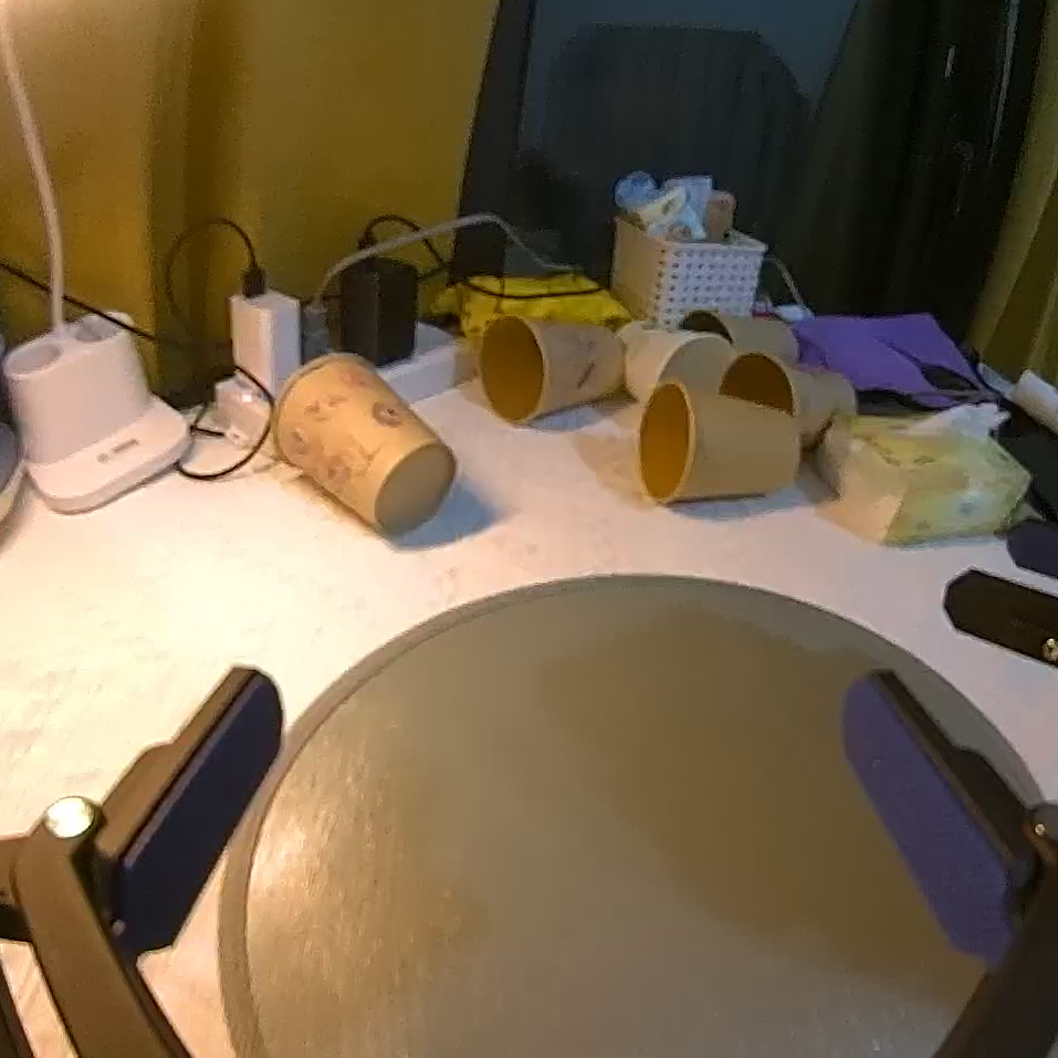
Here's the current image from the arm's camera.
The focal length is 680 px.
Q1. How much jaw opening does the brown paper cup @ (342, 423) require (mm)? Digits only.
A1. 61

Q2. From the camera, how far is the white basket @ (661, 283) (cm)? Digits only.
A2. 50.1

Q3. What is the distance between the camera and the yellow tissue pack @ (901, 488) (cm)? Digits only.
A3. 35.4

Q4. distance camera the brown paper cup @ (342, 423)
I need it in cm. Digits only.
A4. 32.1

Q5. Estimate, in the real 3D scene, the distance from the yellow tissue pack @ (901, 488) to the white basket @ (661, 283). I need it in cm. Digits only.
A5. 24.6

